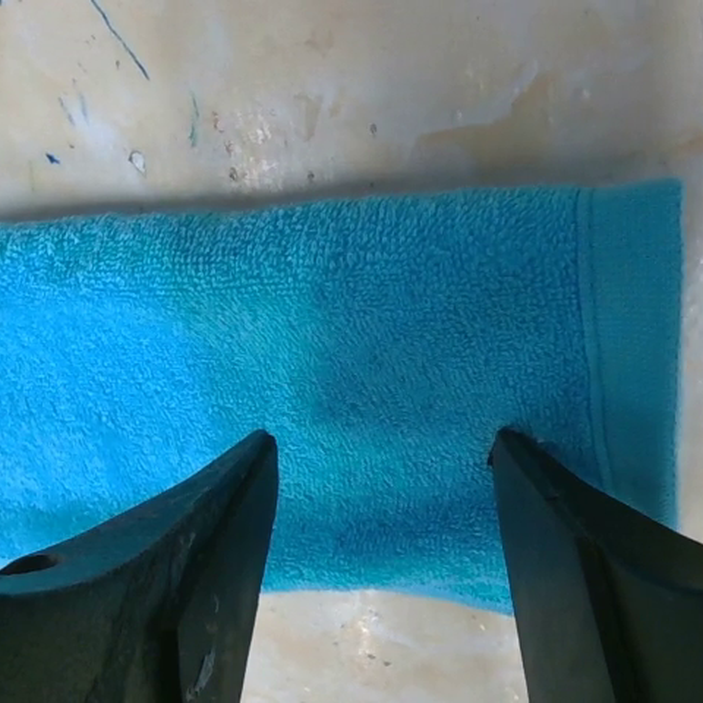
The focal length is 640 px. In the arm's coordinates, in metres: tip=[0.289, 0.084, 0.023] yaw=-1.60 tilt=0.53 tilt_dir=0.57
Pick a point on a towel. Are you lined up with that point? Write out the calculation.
Towel: pixel (37, 362)
Spot straight below the gripper: (397, 429)
Error right in the image ≈ -0.108 m
Error up in the image ≈ 0.003 m
Image right, in the arm's axes = (cos(yaw), sin(yaw)) = (cos(-1.60), sin(-1.60)) = (-0.029, -1.000)
Image up, in the arm's axes = (-sin(yaw), cos(yaw)) = (1.000, -0.029)
Move = error right · image right + error up · image up = -0.108 · (-0.029, -1.000) + 0.003 · (1.000, -0.029) = (0.006, 0.108) m
New position = tip + move = (0.289, 0.084) + (0.006, 0.108) = (0.295, 0.192) m
Distance to move = √(0.006² + 0.108²) = 0.108 m
Lined up (within 0.02 m)? 0.108 ≥ 0.02, so no
